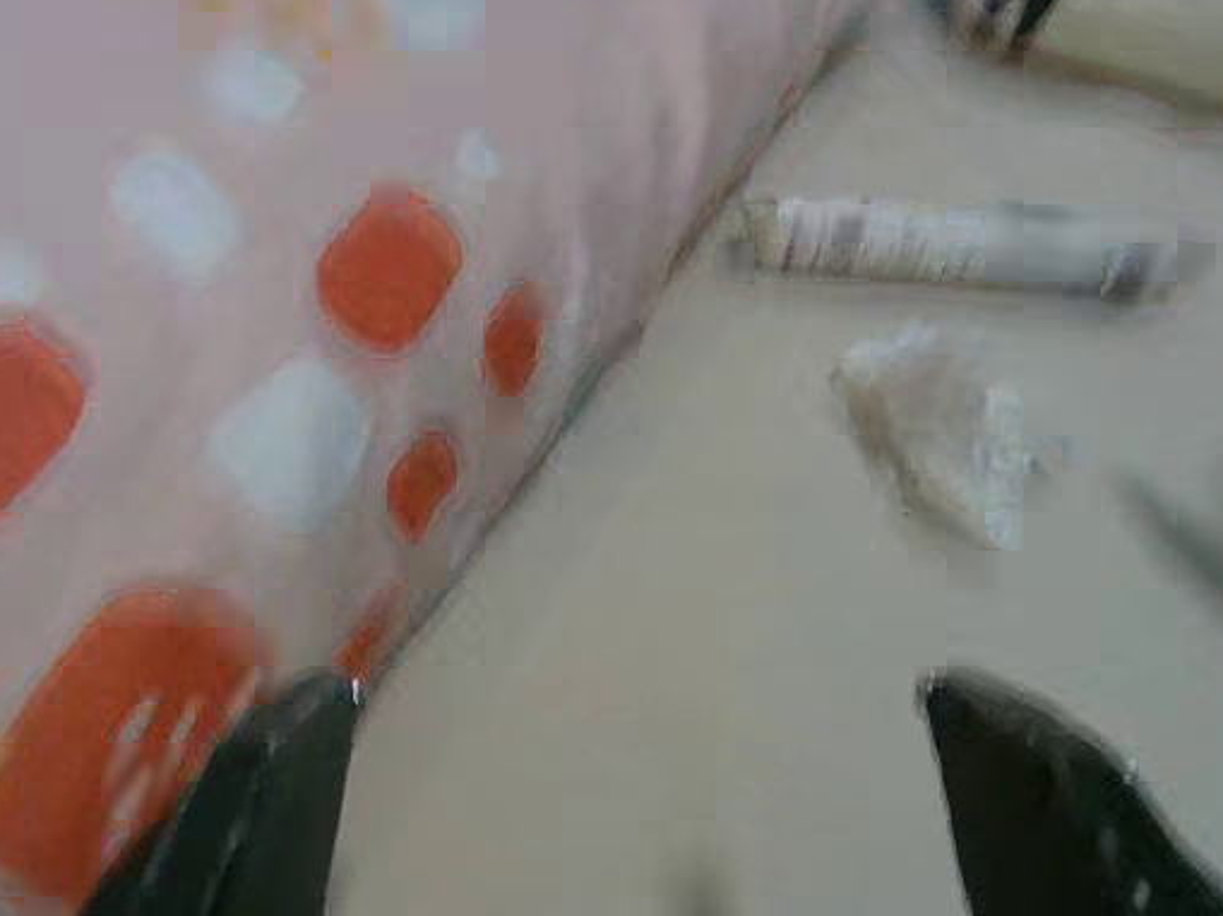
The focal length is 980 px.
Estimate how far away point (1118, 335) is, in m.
0.297
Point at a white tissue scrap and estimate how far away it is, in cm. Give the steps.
Location: (933, 424)
Opposite edges: (847, 356), (1023, 498)
Size in the image = sqrt((1023 - 847)^2 + (498 - 356)^2) = 226 px
True size: about 6.4 cm
Distance = focal length * true size / size in the image = 980 * 6.4 / 226 = 27.8 cm
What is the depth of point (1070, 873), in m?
0.078
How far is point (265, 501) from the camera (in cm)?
15.4
